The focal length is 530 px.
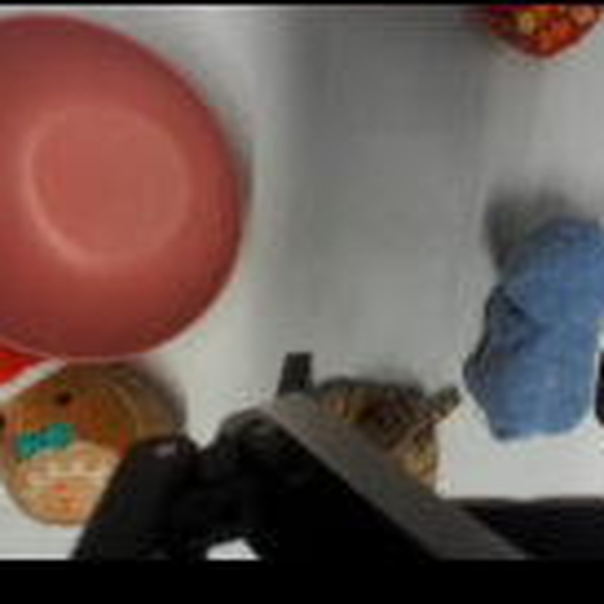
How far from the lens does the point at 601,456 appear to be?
379 mm

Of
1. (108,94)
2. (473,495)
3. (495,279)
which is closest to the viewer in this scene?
(108,94)

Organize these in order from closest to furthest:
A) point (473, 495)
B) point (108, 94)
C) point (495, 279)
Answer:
1. point (108, 94)
2. point (495, 279)
3. point (473, 495)

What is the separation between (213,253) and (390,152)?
11.9 centimetres

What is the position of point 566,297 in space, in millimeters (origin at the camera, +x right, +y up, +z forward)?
(141, 2, 274)

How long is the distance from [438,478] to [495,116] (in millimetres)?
256

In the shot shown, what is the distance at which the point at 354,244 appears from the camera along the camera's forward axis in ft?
1.087

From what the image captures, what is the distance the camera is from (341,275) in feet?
1.111

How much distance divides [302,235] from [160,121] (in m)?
0.103

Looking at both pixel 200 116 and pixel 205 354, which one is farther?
pixel 205 354

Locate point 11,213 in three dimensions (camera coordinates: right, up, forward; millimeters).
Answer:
(-166, 51, 321)

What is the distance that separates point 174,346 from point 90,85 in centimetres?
16.1

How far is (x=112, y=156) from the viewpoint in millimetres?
316

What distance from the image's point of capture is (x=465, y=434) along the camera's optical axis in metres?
0.375

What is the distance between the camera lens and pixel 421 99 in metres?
0.302

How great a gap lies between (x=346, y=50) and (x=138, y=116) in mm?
123

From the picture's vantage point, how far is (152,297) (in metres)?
0.326

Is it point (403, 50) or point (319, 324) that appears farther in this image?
point (319, 324)

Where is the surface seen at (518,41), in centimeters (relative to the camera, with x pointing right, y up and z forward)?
(11.0, 13.3, 25.9)

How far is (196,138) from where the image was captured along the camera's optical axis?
0.983 feet

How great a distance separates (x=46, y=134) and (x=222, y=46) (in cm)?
11.1

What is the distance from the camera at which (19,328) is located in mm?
302

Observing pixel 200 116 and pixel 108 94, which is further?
pixel 108 94
